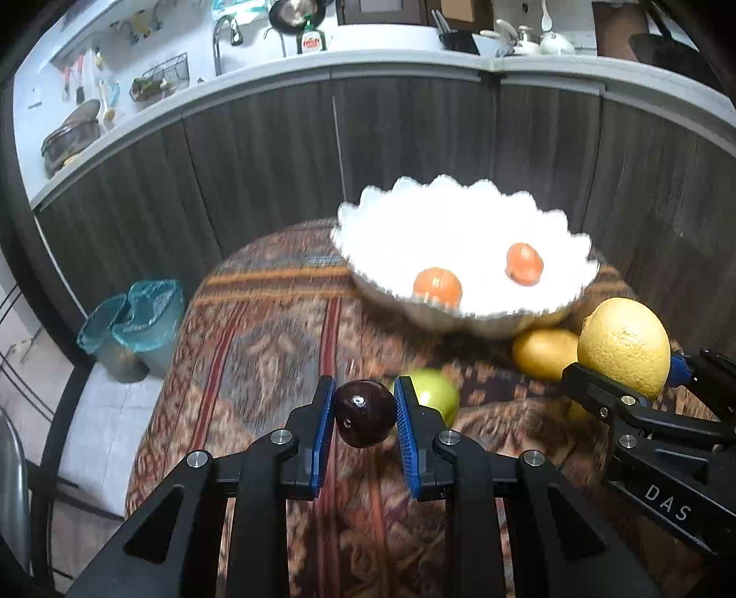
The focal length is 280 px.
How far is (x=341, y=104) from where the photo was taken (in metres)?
0.564

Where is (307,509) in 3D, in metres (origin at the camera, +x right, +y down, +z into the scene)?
(-0.036, 0.123, 0.143)

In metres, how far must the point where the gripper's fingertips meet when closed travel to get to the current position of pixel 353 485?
0.080

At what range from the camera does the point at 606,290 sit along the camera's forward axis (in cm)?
27.0

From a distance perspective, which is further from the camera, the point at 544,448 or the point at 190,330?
the point at 190,330

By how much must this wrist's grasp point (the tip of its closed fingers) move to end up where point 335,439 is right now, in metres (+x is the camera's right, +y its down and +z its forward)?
(-0.020, 0.054, 0.051)

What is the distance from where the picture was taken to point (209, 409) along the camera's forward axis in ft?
0.654

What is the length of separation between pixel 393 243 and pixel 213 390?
263 mm

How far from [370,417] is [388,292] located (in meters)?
0.120

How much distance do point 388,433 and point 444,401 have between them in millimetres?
63

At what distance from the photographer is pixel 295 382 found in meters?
0.218

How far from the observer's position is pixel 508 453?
16.0 centimetres

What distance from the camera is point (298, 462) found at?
0.070 metres

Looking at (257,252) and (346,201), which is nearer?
(257,252)

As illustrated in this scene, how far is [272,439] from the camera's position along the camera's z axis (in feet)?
0.248

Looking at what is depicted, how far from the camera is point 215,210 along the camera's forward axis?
0.696 meters

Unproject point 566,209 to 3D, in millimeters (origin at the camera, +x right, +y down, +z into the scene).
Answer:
(423, -215, 460)

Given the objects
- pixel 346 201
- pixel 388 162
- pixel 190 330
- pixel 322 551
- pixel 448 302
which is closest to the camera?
pixel 322 551

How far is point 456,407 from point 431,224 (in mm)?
279

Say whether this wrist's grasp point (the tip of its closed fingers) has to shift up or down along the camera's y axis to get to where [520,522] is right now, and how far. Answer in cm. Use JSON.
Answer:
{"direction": "down", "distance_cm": 2.0}

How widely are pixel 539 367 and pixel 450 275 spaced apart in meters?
0.112

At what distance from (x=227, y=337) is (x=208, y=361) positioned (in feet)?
0.108

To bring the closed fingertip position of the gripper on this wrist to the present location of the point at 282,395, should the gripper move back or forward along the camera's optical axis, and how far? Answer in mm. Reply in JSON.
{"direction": "forward", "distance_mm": 79}

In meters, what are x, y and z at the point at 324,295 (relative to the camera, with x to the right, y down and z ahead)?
(-0.043, -0.017, 0.299)

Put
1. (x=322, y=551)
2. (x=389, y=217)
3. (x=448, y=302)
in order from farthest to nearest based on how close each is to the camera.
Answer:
(x=389, y=217) → (x=448, y=302) → (x=322, y=551)

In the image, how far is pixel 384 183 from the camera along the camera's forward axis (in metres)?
0.725

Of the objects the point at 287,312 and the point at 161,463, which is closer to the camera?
the point at 161,463
